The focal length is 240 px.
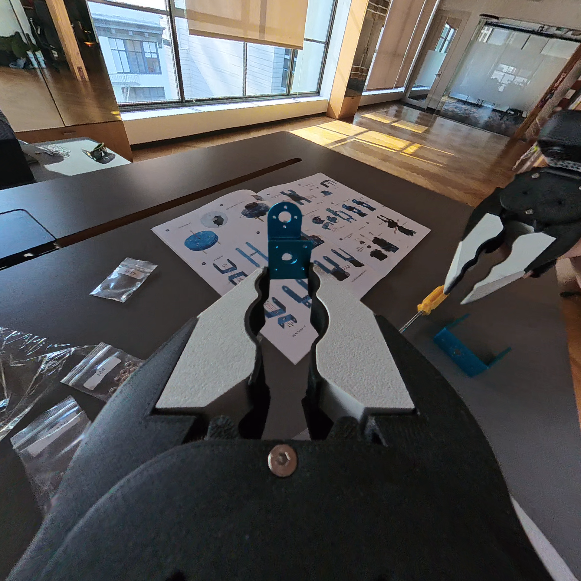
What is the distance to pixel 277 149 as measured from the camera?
2.148 feet

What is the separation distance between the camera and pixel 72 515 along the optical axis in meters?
0.05

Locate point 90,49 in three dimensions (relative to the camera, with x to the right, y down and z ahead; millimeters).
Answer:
(-1586, -1913, 1937)

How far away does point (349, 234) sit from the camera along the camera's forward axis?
42.8 centimetres

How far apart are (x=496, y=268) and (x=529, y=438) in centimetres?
16.9

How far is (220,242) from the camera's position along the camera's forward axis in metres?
0.35

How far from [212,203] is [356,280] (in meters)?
0.27

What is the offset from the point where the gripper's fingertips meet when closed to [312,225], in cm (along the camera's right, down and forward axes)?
(3.9, -9.8, 27.1)

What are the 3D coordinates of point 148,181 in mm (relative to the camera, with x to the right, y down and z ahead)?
(-258, -198, 442)

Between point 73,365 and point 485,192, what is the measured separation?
5.24 meters

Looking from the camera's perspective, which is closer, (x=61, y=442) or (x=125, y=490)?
(x=125, y=490)

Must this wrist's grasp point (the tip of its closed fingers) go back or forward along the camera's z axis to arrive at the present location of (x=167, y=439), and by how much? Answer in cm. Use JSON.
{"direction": "back", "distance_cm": 9.5}

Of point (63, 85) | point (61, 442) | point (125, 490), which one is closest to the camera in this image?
point (125, 490)

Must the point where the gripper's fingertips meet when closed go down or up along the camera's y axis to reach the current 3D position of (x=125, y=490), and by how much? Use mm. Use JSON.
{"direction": "down", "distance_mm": 52}

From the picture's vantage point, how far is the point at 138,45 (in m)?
2.71

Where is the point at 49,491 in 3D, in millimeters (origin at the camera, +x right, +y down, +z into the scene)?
(-156, 130, 158)

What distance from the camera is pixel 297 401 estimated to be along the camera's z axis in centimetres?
22.5

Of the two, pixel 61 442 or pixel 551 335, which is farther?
pixel 551 335

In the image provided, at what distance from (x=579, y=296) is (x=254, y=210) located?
3494 millimetres

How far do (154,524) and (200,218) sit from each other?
15.36 inches

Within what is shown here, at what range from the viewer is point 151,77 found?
9.677ft

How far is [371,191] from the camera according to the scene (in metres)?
0.57

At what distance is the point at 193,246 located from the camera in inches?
13.44

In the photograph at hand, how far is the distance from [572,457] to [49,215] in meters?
0.67

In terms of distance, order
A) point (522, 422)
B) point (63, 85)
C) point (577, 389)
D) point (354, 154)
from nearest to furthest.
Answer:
point (522, 422), point (577, 389), point (63, 85), point (354, 154)

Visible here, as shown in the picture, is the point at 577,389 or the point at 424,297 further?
the point at 577,389

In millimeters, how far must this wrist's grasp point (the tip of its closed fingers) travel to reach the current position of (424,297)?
276
